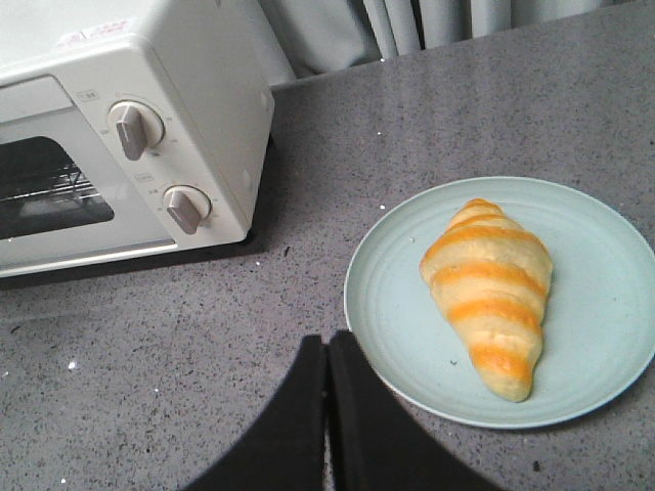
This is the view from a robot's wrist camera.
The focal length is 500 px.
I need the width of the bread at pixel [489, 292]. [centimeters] 7.9 cm
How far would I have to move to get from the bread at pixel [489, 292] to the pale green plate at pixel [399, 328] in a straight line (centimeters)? 7.3 cm
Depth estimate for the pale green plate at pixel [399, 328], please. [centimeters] 35.3 cm
